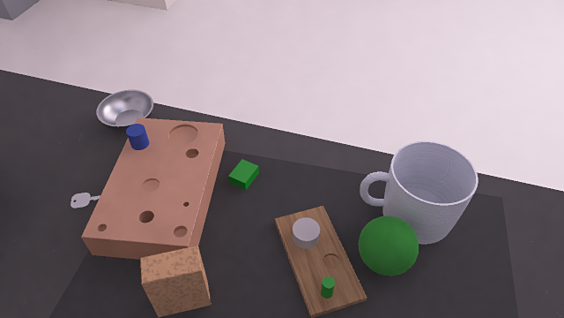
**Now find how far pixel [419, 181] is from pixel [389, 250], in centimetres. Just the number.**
15

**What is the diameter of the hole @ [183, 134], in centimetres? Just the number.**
4

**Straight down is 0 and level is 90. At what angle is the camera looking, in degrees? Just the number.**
42

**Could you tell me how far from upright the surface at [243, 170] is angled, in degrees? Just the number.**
90

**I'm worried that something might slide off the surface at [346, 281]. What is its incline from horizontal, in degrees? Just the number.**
0

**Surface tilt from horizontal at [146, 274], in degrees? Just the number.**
1

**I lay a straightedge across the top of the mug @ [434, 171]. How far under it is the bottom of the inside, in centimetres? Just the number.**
8

